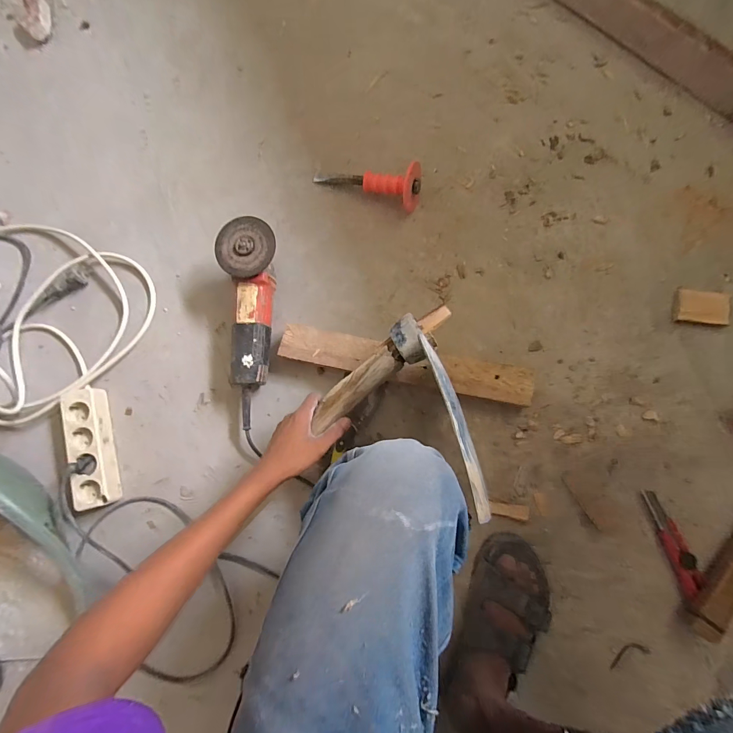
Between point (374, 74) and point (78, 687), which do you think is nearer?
point (78, 687)

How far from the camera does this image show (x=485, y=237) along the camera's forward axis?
640mm

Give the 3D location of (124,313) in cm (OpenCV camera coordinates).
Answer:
(-45.2, -9.8, 67.9)

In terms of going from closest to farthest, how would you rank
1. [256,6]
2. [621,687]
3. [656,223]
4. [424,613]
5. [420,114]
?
[424,613], [621,687], [656,223], [420,114], [256,6]

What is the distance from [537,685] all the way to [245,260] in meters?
0.818

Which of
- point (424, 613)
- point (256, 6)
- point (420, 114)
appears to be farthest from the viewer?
point (256, 6)

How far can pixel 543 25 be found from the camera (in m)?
0.673

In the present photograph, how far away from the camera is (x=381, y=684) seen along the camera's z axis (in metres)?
0.267

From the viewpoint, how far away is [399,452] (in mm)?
328

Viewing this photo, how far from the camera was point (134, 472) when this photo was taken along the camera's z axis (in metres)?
0.645

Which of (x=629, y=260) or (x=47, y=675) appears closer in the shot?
(x=47, y=675)

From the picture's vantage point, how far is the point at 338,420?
0.518 meters

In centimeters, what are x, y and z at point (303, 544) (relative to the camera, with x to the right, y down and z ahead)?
(-5.8, 16.5, 33.6)

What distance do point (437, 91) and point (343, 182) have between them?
0.782 feet

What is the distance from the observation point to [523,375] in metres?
0.557

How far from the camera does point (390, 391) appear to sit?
61.6 centimetres

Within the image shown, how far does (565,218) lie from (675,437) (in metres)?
0.394

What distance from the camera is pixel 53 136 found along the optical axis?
0.768 meters

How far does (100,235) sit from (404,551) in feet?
2.641

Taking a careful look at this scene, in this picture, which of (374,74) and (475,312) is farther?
(374,74)

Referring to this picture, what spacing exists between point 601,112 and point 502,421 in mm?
574

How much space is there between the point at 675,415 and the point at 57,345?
1.077 metres

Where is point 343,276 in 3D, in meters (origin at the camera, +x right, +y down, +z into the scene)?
(-0.042, -0.163, 0.660)
